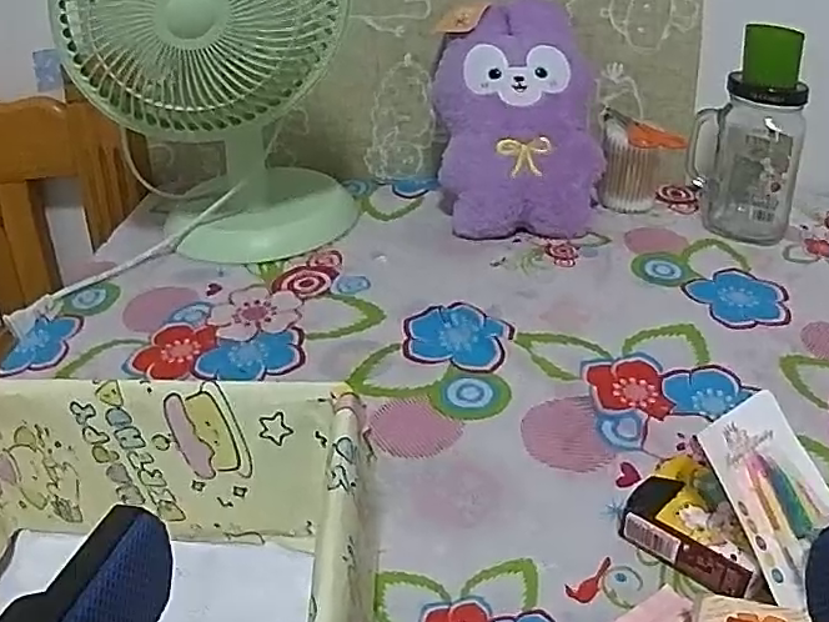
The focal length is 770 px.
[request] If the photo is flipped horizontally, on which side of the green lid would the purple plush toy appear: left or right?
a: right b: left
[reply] a
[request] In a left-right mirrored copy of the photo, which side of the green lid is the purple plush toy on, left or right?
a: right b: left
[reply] a
